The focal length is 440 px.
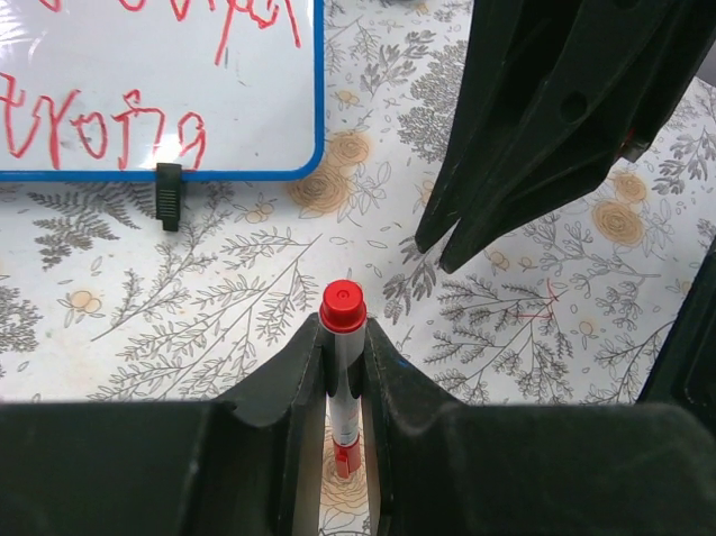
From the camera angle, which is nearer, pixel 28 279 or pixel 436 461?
pixel 436 461

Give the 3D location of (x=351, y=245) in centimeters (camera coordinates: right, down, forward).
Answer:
(-0.4, -1.4, 27.5)

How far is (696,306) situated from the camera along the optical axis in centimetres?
29.9

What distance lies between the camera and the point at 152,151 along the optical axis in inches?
9.52

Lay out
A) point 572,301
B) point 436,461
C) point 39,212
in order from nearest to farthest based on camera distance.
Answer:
point 436,461 < point 39,212 < point 572,301

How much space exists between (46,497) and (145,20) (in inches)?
10.36

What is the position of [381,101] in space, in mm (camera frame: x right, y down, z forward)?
(18, -127, 338)

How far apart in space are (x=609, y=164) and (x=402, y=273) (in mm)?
127

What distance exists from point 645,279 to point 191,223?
11.91 inches

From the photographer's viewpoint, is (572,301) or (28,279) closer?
(28,279)

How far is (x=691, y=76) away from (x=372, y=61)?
0.253m

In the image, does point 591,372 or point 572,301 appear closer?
point 591,372

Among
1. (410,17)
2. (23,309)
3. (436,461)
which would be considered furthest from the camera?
(410,17)

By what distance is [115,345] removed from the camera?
223mm

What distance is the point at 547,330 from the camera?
0.891ft

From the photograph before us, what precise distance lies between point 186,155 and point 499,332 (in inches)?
8.23

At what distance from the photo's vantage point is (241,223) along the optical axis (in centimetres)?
26.9

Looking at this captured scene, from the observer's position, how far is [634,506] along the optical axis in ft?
0.097

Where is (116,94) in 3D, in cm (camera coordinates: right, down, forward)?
(-13.0, -9.3, 23.3)

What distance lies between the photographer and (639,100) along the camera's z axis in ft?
0.497

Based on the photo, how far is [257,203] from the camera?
0.908 ft

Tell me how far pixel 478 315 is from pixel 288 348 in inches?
7.26

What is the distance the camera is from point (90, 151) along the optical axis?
0.772 ft
